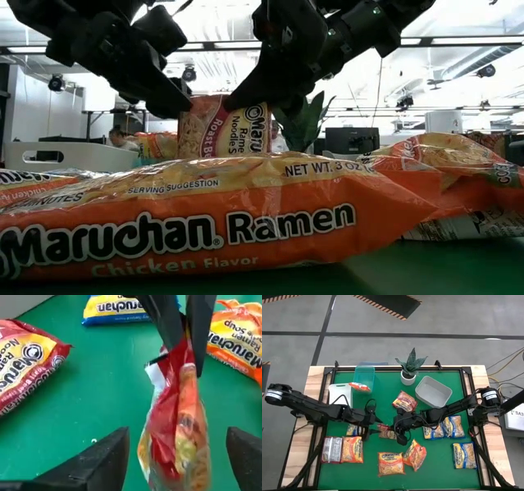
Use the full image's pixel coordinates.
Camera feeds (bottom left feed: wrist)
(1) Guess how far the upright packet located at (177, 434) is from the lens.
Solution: ~93 mm
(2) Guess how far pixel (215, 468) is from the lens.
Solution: ~193 mm
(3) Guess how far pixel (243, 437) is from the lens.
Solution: ~85 mm
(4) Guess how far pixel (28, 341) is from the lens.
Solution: ~258 mm
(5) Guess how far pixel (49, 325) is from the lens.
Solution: ~327 mm
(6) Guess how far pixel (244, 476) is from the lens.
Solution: ~82 mm
